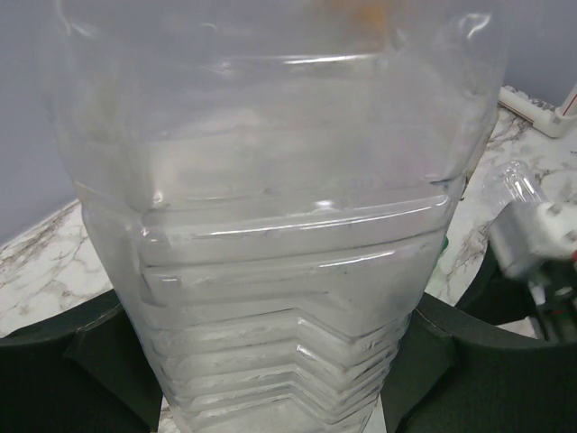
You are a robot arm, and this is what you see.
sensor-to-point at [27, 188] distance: 56.2 cm.
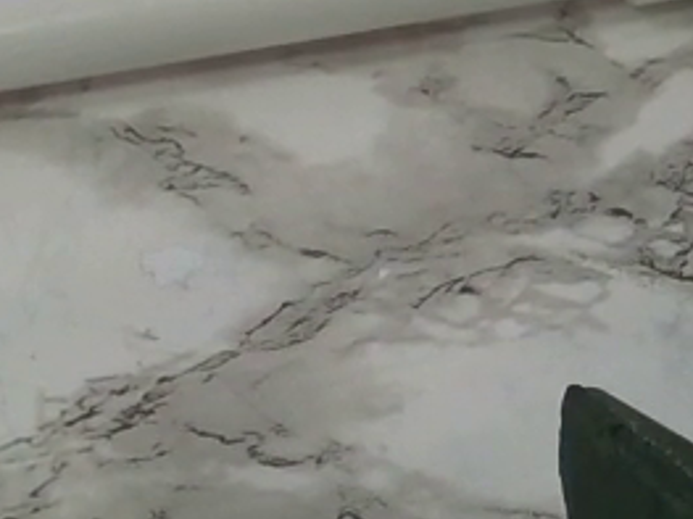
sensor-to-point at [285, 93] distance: 26.7 cm.
